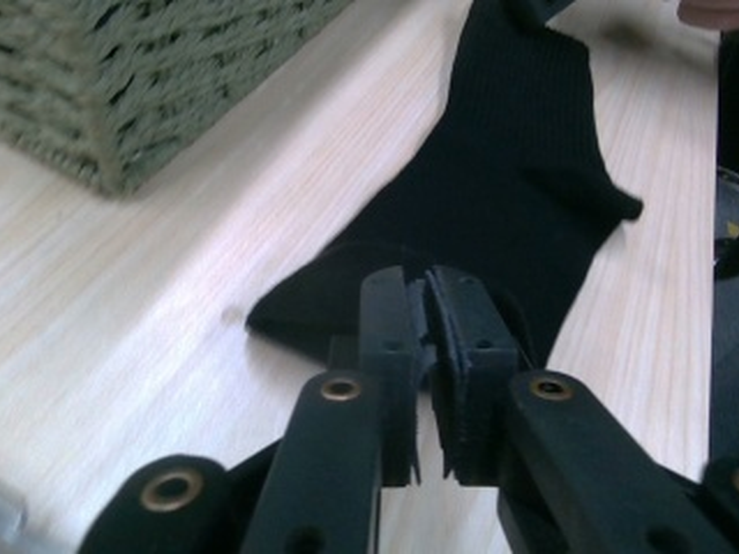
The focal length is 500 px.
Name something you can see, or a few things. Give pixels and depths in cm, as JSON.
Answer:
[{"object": "sock", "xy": [504, 174], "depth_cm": 20.5}]

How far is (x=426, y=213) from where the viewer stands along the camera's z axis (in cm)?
18.4

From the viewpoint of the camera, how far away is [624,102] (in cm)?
26.6

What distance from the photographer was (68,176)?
15.8 centimetres

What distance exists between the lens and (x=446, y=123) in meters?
0.217

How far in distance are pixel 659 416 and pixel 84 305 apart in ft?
0.589

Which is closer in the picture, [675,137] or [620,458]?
[620,458]

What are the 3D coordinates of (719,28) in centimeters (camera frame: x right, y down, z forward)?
(19.1, -13.6, 27.1)

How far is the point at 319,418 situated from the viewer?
0.064m

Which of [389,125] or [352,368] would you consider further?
[389,125]

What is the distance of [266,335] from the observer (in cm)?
14.1

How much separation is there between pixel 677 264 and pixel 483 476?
6.71 inches

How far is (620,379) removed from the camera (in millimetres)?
167

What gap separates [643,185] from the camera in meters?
0.230

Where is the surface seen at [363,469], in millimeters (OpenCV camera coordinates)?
(-1, 21, 55)

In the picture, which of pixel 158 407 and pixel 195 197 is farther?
pixel 195 197

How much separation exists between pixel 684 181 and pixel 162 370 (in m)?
0.243
